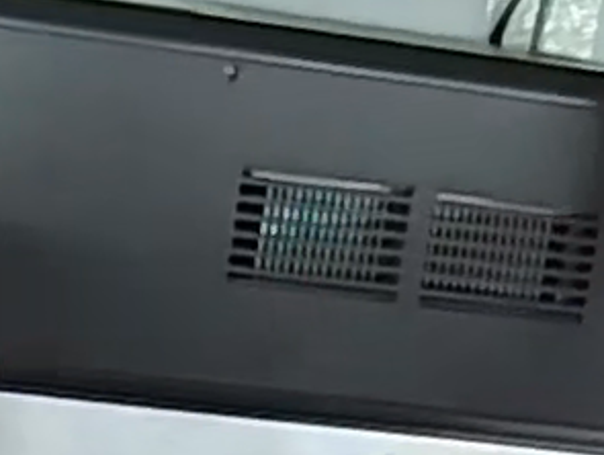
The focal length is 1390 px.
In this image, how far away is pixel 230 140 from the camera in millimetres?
477

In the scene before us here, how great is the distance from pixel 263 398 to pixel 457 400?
0.07 meters

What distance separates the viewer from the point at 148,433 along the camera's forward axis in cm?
66.9

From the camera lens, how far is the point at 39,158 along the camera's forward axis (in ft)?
1.56

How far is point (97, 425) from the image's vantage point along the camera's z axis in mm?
669

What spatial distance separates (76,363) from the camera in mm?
490

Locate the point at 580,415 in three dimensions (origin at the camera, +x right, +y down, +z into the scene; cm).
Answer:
(9.8, 6.6, 50.4)

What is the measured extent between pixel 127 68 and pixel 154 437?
251 millimetres

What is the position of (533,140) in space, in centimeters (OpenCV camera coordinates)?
(7.9, -3.0, 48.5)

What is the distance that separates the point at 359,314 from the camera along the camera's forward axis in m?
0.48

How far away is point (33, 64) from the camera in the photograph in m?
0.47

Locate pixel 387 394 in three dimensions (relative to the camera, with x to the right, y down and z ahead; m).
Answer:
(0.030, 0.058, 0.489)

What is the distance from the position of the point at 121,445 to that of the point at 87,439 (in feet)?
0.06

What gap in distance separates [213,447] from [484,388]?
8.22 inches

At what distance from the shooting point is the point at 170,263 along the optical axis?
485 millimetres

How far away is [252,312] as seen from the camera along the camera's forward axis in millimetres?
485

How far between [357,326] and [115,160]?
0.10 m

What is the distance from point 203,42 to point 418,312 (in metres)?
0.12
